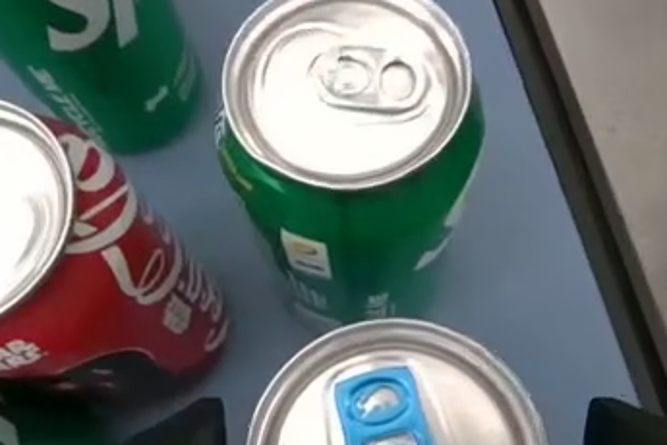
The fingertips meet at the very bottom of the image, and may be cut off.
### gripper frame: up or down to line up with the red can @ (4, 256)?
up

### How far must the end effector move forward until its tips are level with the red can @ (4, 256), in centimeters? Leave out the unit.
3.3

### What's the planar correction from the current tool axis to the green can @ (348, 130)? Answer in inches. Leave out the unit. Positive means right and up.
[-0.4, 1.9]

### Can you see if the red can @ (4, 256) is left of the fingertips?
Yes

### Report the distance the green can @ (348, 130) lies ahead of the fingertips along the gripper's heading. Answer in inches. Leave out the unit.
1.8

